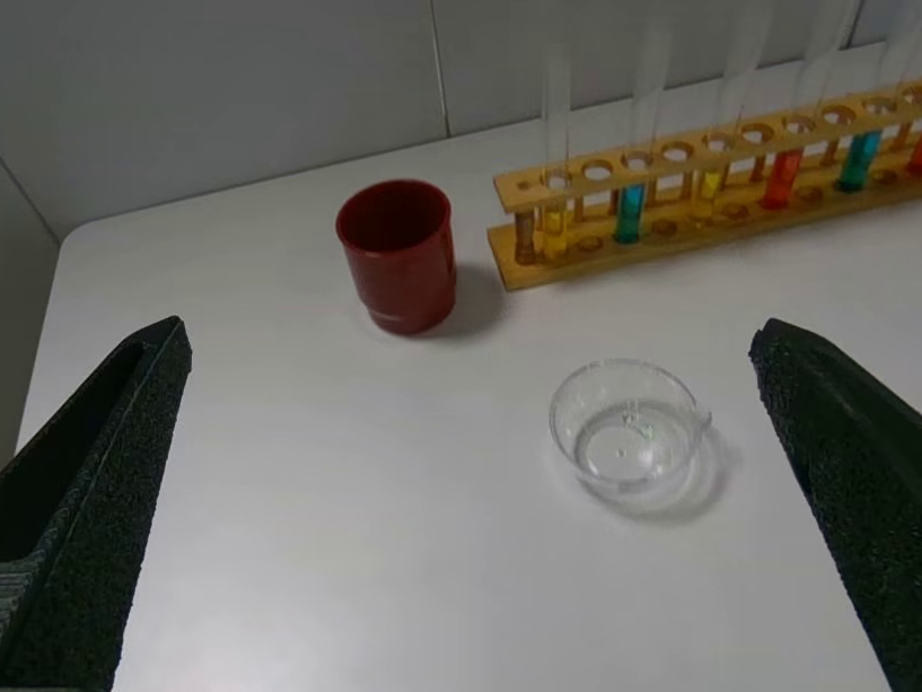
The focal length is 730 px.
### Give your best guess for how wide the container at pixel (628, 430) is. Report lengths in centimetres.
9.8 cm

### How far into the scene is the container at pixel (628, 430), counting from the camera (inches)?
18.5 in

